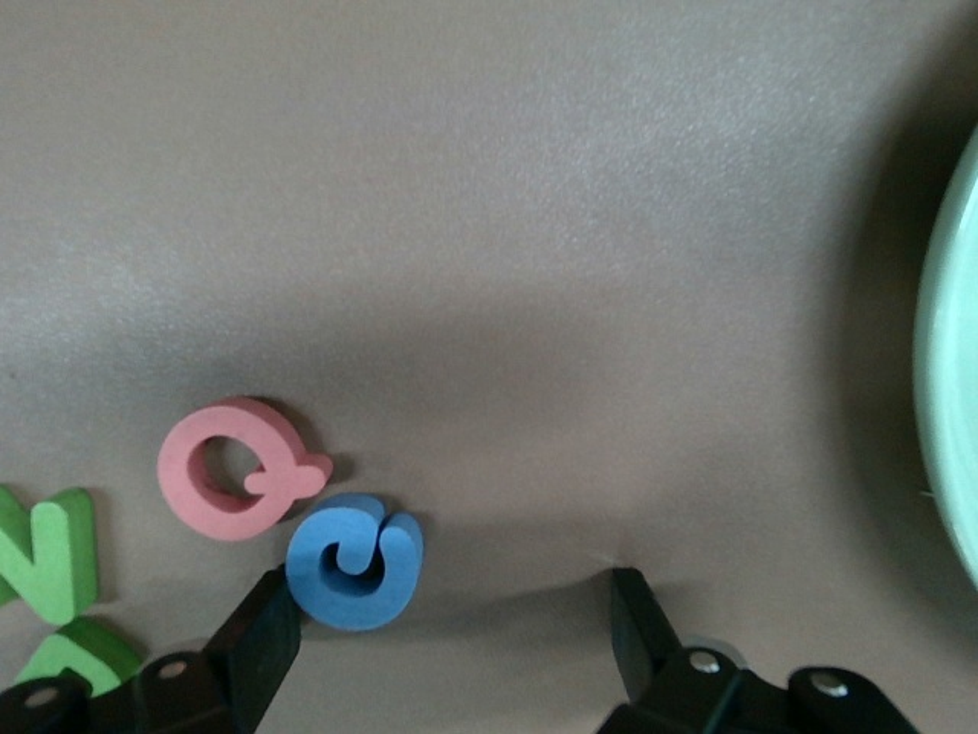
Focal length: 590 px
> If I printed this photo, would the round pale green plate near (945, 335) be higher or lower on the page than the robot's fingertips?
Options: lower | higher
higher
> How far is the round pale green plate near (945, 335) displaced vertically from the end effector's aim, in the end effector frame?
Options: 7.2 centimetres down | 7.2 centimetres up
7.2 centimetres up
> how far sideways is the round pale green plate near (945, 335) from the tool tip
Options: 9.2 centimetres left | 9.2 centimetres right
9.2 centimetres right
